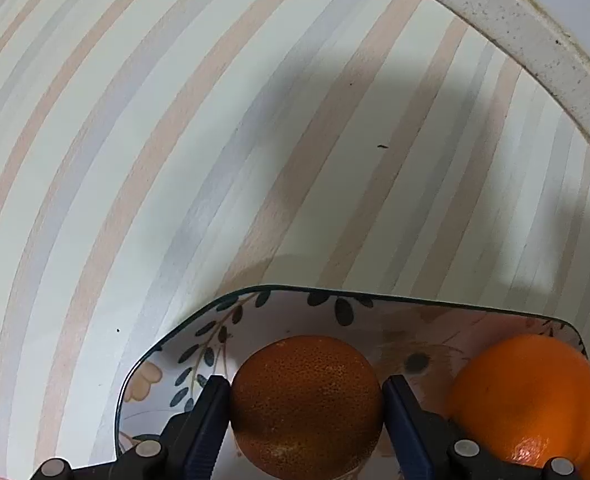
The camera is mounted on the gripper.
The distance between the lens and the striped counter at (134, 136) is 145 mm.
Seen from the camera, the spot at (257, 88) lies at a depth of 154 mm.
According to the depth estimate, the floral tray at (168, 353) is 118 mm from the camera.
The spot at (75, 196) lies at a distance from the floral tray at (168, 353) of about 90 mm.
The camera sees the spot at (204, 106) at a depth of 150 mm.
